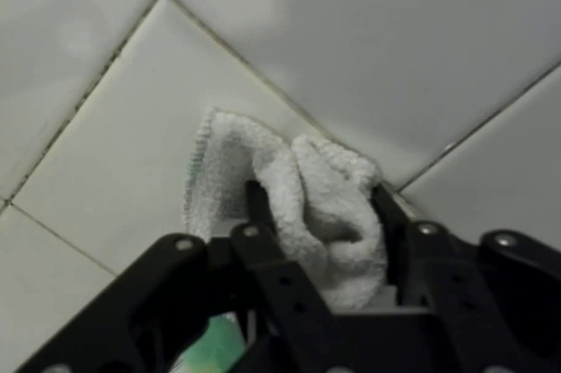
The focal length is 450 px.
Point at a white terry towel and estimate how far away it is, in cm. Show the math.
Pixel: (317, 178)
Opposite edges: (194, 151), (385, 252)
Size in pixels = √((385 − 194)² + (252 − 151)²) = 216 px
True size ≈ 7.3 cm
Distance from the camera = focal length × true size / size in pixels = 450 × 7.3 / 216 = 15.2 cm
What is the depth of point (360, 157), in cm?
15.7
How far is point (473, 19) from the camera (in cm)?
14.2
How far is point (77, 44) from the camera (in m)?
0.158
